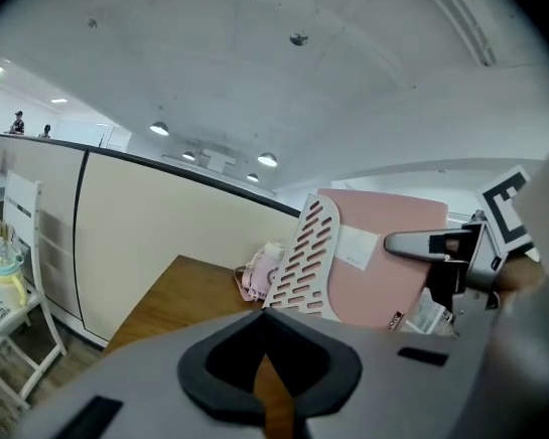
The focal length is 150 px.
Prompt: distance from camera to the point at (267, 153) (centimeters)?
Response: 361.5 centimeters

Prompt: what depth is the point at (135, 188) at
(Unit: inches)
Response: 14.9 inches

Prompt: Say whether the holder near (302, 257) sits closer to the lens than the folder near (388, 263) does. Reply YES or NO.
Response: NO

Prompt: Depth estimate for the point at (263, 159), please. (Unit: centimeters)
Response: 367.9 centimeters

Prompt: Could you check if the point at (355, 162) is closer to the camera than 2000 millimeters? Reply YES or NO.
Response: NO

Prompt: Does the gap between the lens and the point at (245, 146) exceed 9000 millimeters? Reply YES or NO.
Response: NO

